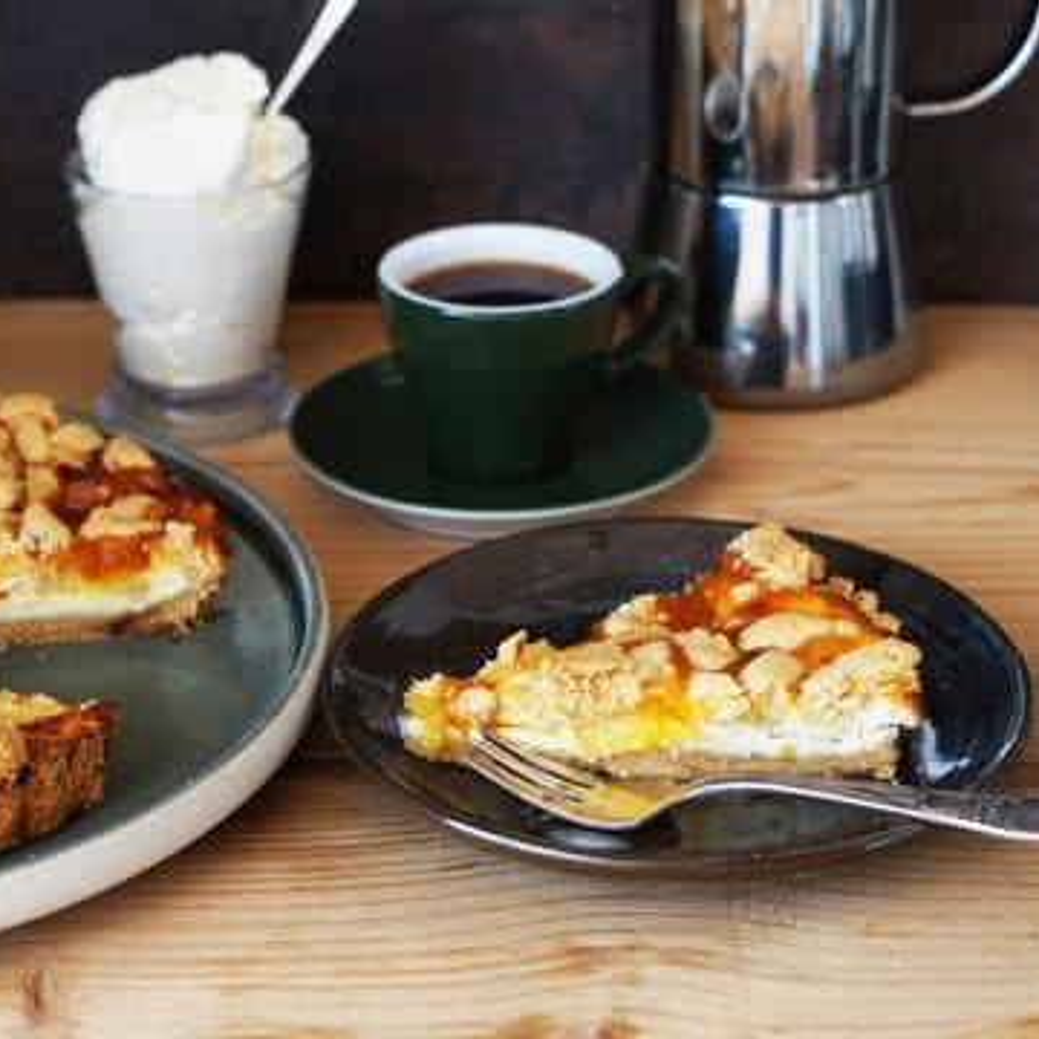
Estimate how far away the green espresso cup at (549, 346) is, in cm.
113.9
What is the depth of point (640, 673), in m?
0.969
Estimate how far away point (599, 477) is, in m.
1.163
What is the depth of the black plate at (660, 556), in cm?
100.6
